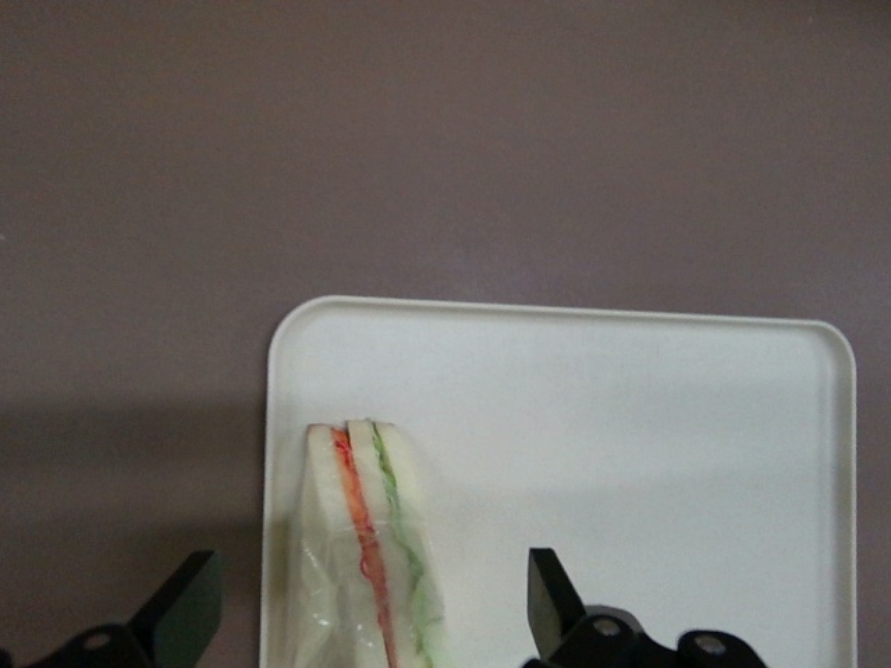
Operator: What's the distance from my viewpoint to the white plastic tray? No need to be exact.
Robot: 32 cm
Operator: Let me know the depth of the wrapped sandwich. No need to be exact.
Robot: 23 cm
